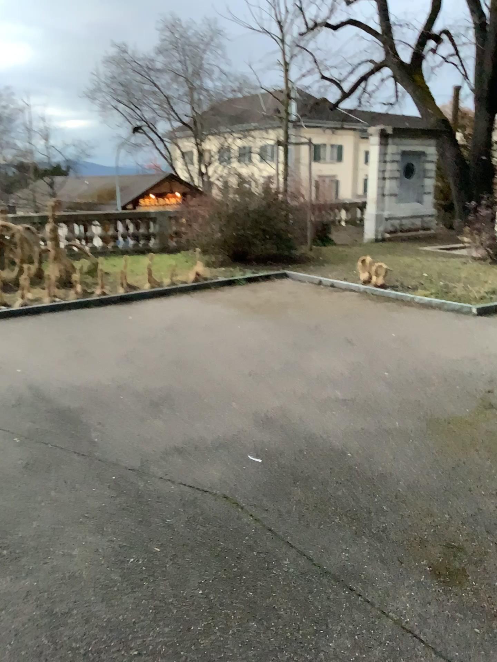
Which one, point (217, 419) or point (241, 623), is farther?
point (217, 419)

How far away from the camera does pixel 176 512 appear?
101 inches

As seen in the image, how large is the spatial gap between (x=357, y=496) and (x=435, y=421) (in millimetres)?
1049

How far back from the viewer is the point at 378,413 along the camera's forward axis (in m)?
3.58

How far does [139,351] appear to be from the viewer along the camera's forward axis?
16.2 feet

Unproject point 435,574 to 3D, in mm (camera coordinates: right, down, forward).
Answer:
(726, 971, 2133)

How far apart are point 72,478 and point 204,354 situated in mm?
2118

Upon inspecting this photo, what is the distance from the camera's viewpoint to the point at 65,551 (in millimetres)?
2295

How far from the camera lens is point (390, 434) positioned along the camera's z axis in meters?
3.30

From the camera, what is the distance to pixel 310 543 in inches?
91.4

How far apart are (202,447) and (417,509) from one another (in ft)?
4.07

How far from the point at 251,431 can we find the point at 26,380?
78.3 inches

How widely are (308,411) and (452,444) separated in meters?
0.93

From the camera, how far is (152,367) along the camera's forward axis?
14.9 feet

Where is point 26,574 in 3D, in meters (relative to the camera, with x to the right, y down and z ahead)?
(-0.87, 0.98, 2.16)

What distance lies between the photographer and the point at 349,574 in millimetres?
2135

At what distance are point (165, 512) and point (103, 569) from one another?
43 centimetres

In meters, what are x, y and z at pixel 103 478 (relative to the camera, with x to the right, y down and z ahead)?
(-0.75, 0.80, 2.86)

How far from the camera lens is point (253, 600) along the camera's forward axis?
2020 millimetres
